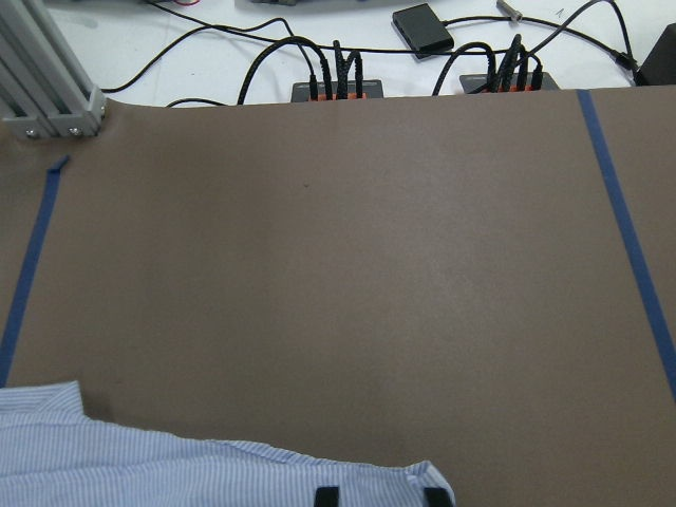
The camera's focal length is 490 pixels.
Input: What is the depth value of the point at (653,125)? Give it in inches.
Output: roughly 14.4 inches
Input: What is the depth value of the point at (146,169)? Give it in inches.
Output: roughly 14.2 inches
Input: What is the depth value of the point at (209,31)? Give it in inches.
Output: roughly 23.0 inches
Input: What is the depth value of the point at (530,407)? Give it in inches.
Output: roughly 10.9 inches
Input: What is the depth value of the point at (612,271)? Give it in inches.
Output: roughly 12.3 inches
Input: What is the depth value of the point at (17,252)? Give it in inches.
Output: roughly 13.1 inches
